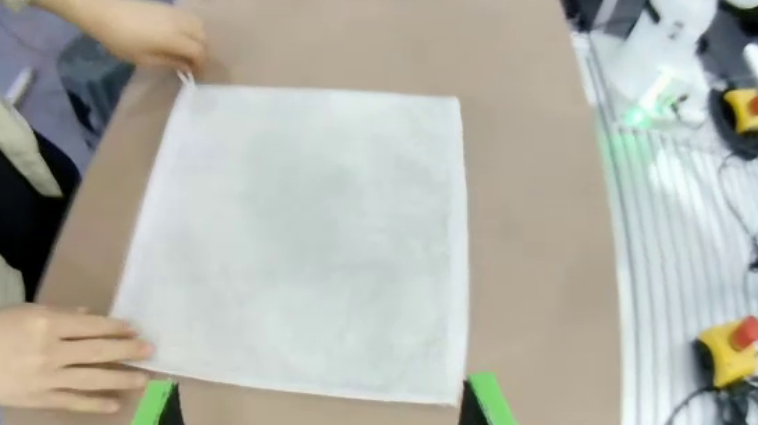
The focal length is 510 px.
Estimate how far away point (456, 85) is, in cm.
58.6
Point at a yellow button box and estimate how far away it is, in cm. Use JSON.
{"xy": [726, 350], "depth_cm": 49.8}
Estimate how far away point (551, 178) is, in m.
0.523
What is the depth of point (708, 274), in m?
0.612
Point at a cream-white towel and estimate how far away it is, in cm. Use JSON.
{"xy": [310, 235], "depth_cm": 49.8}
